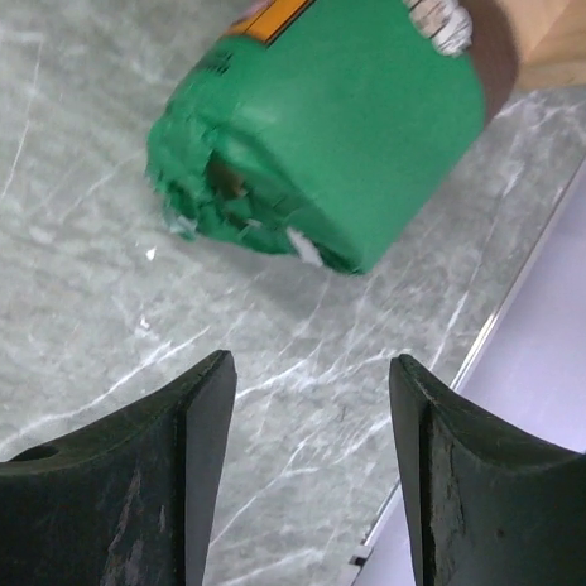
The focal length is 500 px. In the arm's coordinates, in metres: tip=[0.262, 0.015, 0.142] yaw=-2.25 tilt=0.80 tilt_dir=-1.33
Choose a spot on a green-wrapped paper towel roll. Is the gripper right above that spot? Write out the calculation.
Green-wrapped paper towel roll: pixel (326, 116)
Going straight down, the gripper lands at: (187, 270)
Gap right in the picture ≈ 0.025 m
Gap up in the picture ≈ 0.071 m
Picture right, in the arm's axes = (cos(yaw), sin(yaw)) = (cos(-2.25), sin(-2.25)) = (-0.628, -0.778)
Picture up, in the arm's axes = (-sin(yaw), cos(yaw)) = (0.778, -0.628)
Move = gap right × picture right + gap up × picture up = 0.025 × (-0.628, -0.778) + 0.071 × (0.778, -0.628) = (0.040, -0.064) m
New position = tip + move = (0.262, 0.015) + (0.040, -0.064) = (0.302, -0.049) m
Distance to move = √(0.040² + (-0.064)²) = 0.075 m
Lined up (within 0.02 m)? 0.075 ≥ 0.02, so no
